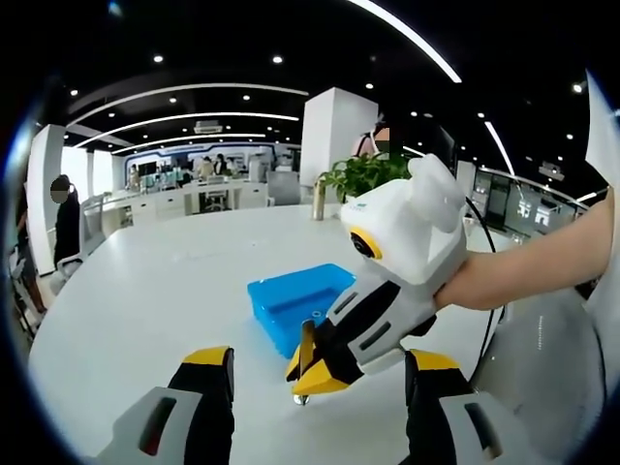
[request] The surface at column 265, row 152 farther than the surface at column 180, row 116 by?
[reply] Approximately 1.63 metres.
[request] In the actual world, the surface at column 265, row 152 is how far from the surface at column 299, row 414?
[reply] Approximately 5.44 metres.
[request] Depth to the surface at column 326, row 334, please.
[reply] Approximately 0.16 metres.
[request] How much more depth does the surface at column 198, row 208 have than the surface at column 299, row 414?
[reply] Approximately 3.49 metres.
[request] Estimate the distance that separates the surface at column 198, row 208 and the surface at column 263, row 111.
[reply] Approximately 2.62 metres.
